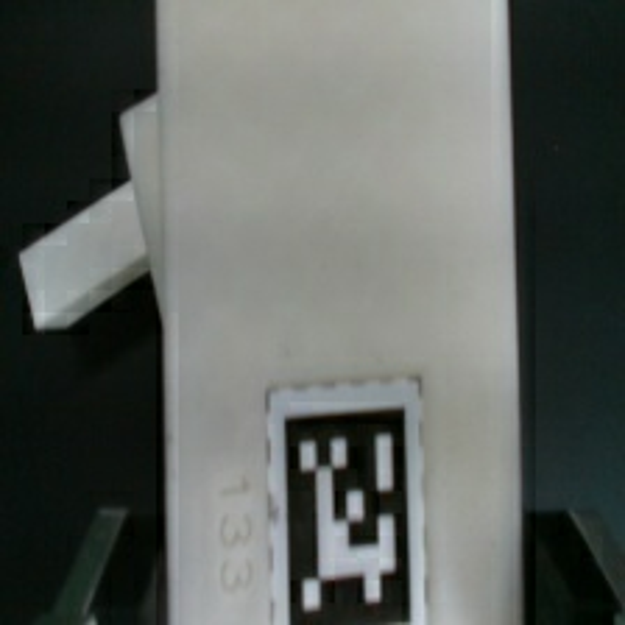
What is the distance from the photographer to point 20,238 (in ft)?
0.747

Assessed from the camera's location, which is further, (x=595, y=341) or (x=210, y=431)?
(x=595, y=341)

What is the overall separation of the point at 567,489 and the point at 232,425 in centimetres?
23.8

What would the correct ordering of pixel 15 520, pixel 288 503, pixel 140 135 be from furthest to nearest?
1. pixel 15 520
2. pixel 140 135
3. pixel 288 503

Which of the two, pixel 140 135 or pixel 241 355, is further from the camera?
pixel 140 135

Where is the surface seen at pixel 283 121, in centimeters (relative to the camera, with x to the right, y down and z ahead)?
(-0.6, -1.9, 7.9)

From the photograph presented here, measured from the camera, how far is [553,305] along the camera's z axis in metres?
0.252

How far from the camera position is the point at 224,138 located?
7.9 cm

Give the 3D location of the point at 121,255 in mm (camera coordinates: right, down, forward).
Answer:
(-90, -14, 204)

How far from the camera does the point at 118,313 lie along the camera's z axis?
23.2 centimetres

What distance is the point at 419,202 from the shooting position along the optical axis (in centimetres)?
8.0

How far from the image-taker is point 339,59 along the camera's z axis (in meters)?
0.080

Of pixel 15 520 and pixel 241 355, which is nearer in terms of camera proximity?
pixel 241 355

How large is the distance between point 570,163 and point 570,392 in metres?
0.074

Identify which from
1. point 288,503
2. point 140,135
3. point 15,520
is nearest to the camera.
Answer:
point 288,503

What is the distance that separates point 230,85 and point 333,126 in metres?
0.019

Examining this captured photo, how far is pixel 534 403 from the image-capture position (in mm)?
250

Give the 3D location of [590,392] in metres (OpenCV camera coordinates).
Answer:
(0.156, 0.027, 0.253)

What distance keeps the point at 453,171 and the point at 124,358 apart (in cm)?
19.9

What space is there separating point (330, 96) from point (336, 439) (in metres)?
0.035

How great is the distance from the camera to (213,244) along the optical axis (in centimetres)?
7.9

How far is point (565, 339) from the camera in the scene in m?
0.252

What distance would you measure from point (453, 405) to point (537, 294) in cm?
19.9
